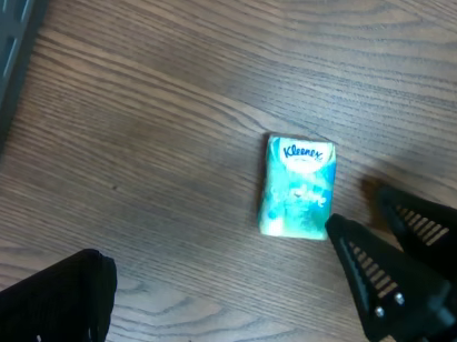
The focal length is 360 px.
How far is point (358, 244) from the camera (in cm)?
22.4
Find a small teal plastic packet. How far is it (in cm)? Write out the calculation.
Position in the image: (300, 160)
Endpoints: (292, 236), (303, 139)
Span in pixels = sqrt((303 - 292)^2 + (236 - 139)^2) = 98 px
Physical span: about 7.3 cm
Distance = focal length * physical span / span in pixels = 360 * 7.3 / 98 = 26.8 cm
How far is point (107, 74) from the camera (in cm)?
27.4
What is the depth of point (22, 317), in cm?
6.6
